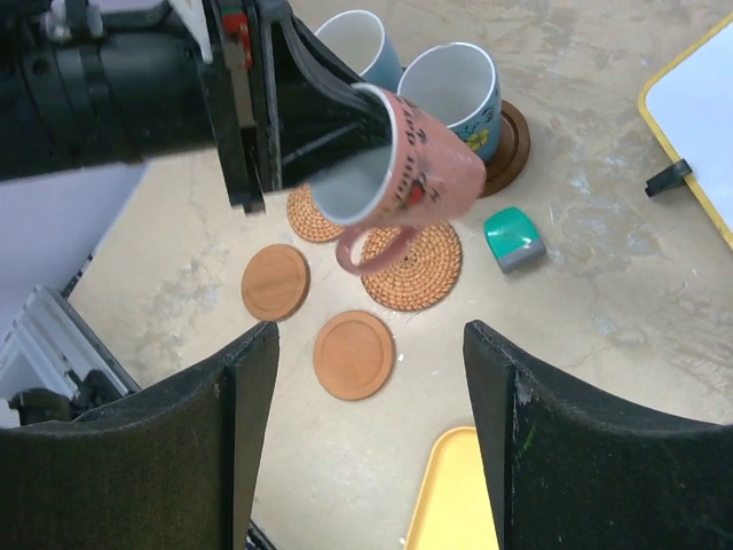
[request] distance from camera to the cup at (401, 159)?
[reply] roughly 20.5 cm
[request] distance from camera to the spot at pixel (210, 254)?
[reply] roughly 57.2 cm
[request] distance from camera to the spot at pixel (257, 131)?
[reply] roughly 18.8 cm
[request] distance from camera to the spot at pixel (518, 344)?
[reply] roughly 40.5 cm
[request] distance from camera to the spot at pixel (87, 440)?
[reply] roughly 5.1 cm
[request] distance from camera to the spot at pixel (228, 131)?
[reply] roughly 17.5 cm
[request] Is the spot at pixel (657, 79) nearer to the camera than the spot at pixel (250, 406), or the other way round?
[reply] the spot at pixel (250, 406)
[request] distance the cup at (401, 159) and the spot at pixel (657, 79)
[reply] roughly 30.3 cm
